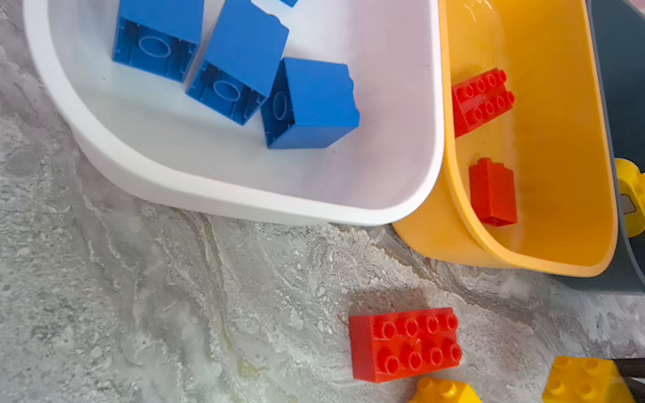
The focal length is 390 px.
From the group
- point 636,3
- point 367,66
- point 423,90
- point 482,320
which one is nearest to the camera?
point 423,90

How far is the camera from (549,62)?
1.060 ft

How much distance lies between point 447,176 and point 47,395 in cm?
18.5

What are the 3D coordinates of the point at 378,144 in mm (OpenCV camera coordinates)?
(30, -28, 218)

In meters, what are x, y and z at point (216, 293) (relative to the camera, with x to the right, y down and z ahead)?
(-0.050, 0.040, 0.181)

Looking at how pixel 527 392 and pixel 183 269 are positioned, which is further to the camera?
pixel 527 392

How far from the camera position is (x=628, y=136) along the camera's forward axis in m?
0.417

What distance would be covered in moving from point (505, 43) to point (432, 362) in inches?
10.56

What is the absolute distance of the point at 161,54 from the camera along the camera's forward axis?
0.569ft

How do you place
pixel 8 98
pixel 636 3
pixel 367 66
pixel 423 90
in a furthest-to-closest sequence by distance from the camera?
1. pixel 636 3
2. pixel 367 66
3. pixel 423 90
4. pixel 8 98

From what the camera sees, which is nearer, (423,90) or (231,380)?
(231,380)

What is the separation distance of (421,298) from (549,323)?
0.463 ft

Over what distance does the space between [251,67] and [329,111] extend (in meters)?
0.043

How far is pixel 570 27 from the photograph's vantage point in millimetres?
315

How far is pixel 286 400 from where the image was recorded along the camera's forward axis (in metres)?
0.187

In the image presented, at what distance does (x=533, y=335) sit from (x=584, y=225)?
87 mm

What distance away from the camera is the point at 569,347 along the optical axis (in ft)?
1.071

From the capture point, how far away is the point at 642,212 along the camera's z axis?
356 mm

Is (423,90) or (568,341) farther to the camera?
(568,341)

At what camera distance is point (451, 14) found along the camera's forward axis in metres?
0.330

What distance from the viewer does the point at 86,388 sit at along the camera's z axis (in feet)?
0.476

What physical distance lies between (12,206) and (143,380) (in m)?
0.082

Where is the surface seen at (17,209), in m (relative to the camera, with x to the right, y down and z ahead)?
(-0.118, 0.003, 0.147)
